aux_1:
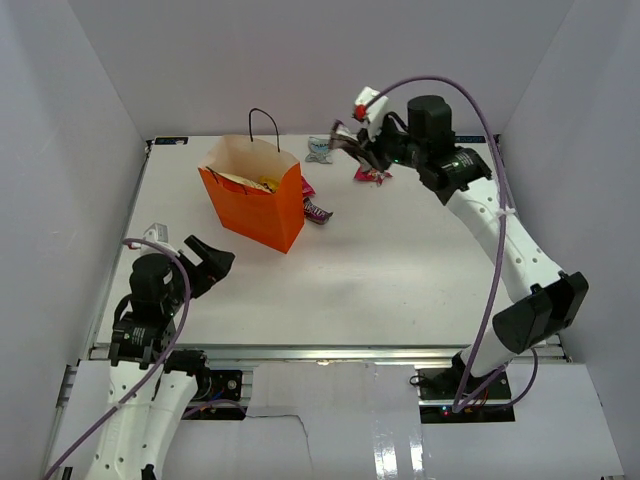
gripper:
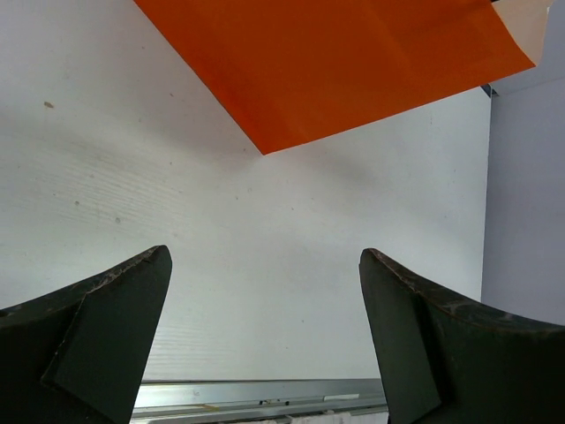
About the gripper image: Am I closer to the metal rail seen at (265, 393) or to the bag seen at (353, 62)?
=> the bag
